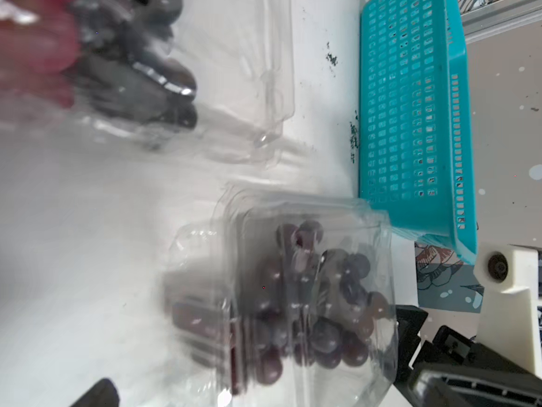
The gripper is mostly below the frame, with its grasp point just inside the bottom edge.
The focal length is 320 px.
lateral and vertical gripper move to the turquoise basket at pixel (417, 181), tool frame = Right by 158 mm / down by 34 mm.
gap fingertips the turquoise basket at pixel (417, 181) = 296 mm.
